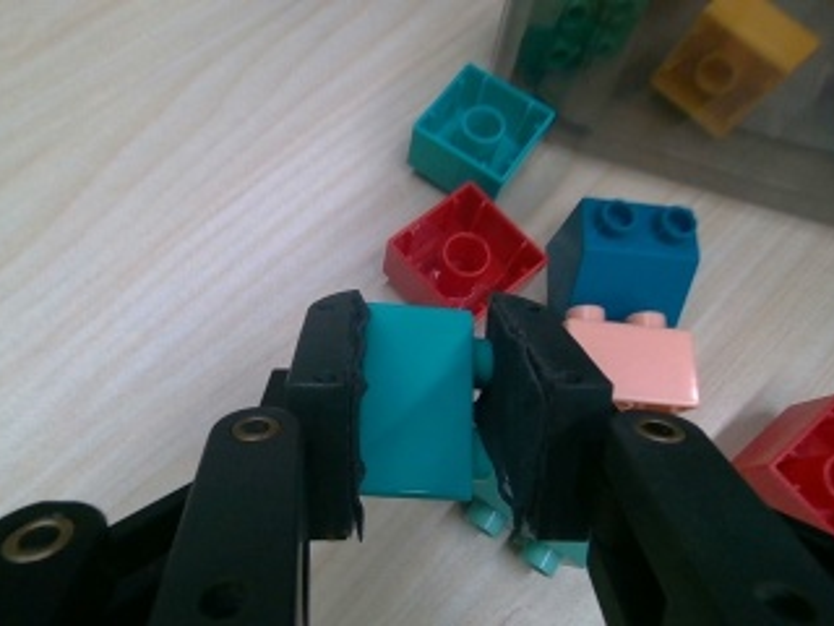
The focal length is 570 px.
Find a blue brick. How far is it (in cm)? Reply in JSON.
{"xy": [480, 129], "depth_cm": 17.6}
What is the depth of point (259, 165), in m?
0.185
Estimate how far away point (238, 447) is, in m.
0.070
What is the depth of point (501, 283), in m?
0.161
